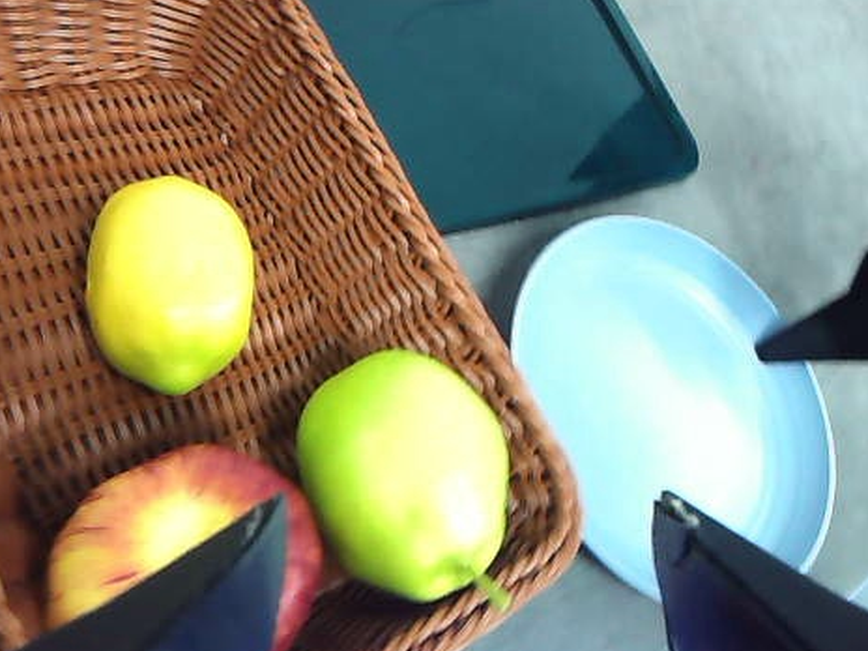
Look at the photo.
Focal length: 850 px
Query: Which of these is nearer to the robot's fingertips: the lemon @ (x=173, y=285) or the green apple @ (x=405, y=472)?
Result: The green apple.
Query: how much further forward from the gripper tips to the red apple @ (x=169, y=528)
A rough figure will do. Spell it out.
Result: Eight centimetres.
Query: What vertical correction in the tool frame aligns the tool tip with the red apple @ (x=169, y=528)? A rough figure will do. Spell it out.
Result: Down five centimetres.
Query: Tell me the sideways distance I'd have to cover to line up with the red apple @ (x=169, y=528). A rough figure will do. Spell it out.
Result: Left eight centimetres.
